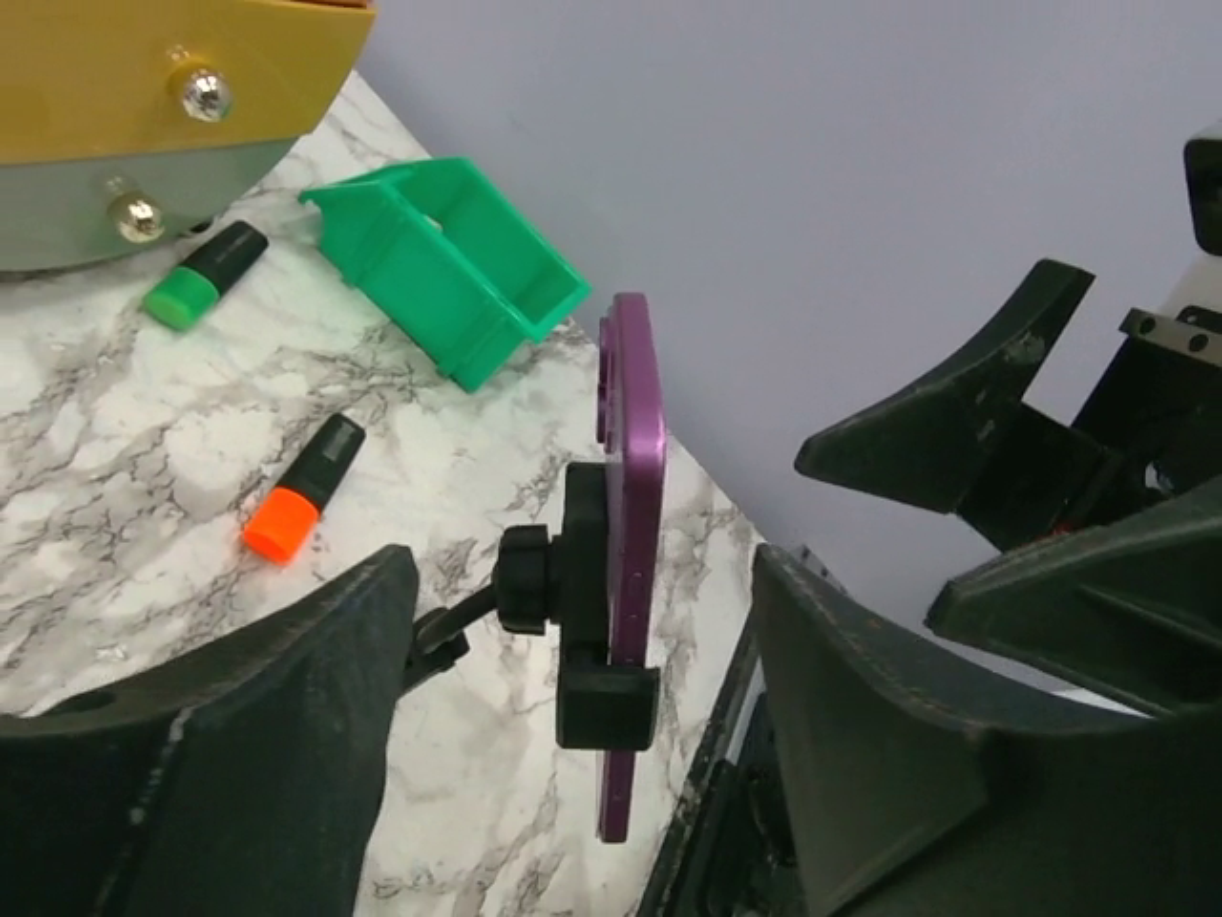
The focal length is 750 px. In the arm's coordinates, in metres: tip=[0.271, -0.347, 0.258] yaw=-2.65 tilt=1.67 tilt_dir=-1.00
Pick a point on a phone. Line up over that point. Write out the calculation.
Phone: at (631, 381)
Going straight down, the gripper lands at: (583, 562)
Offset right in the image ≈ -0.012 m (measured in the arm's xy plane; from this camera angle, the point appears right of the landing spot)
Offset up in the image ≈ 0.020 m
Image right, in the arm's axes = (cos(yaw), sin(yaw)) = (cos(-2.65), sin(-2.65)) = (-0.882, -0.472)
Image up, in the arm's axes = (-sin(yaw), cos(yaw)) = (0.472, -0.882)
Move = offset right × image right + offset up × image up = -0.012 × (-0.882, -0.472) + 0.020 × (0.472, -0.882) = (0.020, -0.012) m
New position = tip + move = (0.271, -0.347) + (0.020, -0.012) = (0.291, -0.359) m
Length of the move = √(0.020² + (-0.012)²) = 0.023 m
Already lined up (within 0.02 m)? 0.023 ≥ 0.02, so no
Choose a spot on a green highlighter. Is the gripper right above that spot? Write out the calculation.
Green highlighter: at (193, 287)
Going straight down, the gripper lands at: (583, 562)
Offset right in the image ≈ -0.113 m
Offset up in the image ≈ 0.268 m
Image right, in the arm's axes = (cos(yaw), sin(yaw)) = (cos(-2.65), sin(-2.65)) = (-0.882, -0.472)
Image up, in the arm's axes = (-sin(yaw), cos(yaw)) = (0.472, -0.882)
Move = offset right × image right + offset up × image up = -0.113 × (-0.882, -0.472) + 0.268 × (0.472, -0.882) = (0.226, -0.183) m
New position = tip + move = (0.271, -0.347) + (0.226, -0.183) = (0.497, -0.530) m
Length of the move = √(0.226² + (-0.183)²) = 0.291 m
Lined up (within 0.02 m)? 0.291 ≥ 0.02, so no
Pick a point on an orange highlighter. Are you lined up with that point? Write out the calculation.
Orange highlighter: at (281, 524)
Going straight down, the gripper lands at: (583, 562)
Offset right in the image ≈ -0.020 m
Offset up in the image ≈ 0.154 m
Image right, in the arm's axes = (cos(yaw), sin(yaw)) = (cos(-2.65), sin(-2.65)) = (-0.882, -0.472)
Image up, in the arm's axes = (-sin(yaw), cos(yaw)) = (0.472, -0.882)
Move = offset right × image right + offset up × image up = -0.020 × (-0.882, -0.472) + 0.154 × (0.472, -0.882) = (0.090, -0.126) m
New position = tip + move = (0.271, -0.347) + (0.090, -0.126) = (0.361, -0.473) m
Length of the move = √(0.090² + (-0.126)²) = 0.155 m
Lined up (within 0.02 m)? 0.155 ≥ 0.02, so no
